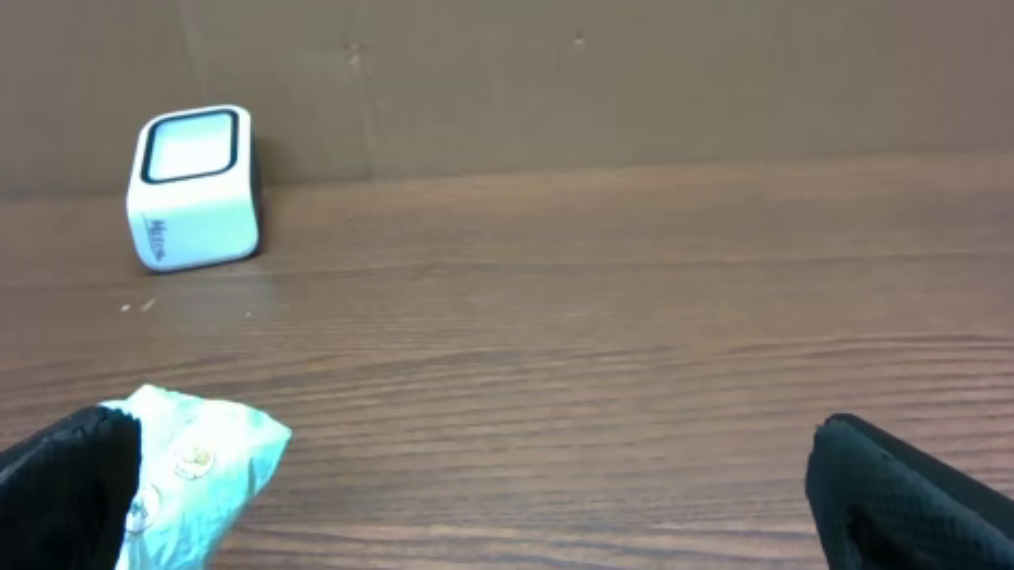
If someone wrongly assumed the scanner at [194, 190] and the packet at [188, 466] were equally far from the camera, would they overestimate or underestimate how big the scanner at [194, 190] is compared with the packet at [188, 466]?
underestimate

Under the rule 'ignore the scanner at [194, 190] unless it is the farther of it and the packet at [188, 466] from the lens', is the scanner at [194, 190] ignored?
no

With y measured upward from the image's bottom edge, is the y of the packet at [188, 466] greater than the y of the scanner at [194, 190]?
no

